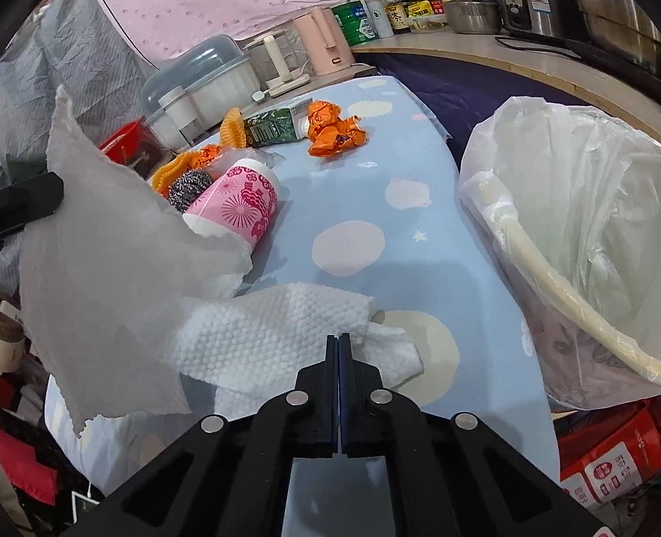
Depth to the blue tablecloth at (380,192), please. Round it.
20 cm

Which has the lower depth value, the bin at (533,263) or the white embossed paper towel at (265,333)?
the bin

What's the distance to the point at (413,417) from the camera position? Round it.
6 cm

Tell me the distance between the camera and the point at (249,389). Round it.
12 cm

I need to know: is the point at (374,110) over 12 cm from the camera? True or false?
true

Quick check: how far is the white embossed paper towel at (265,333) from the blue tablecloth at (380,192)? Round it.
14 cm

How far are the bin at (533,263) and the point at (493,172) from each other? Round it.
6 cm

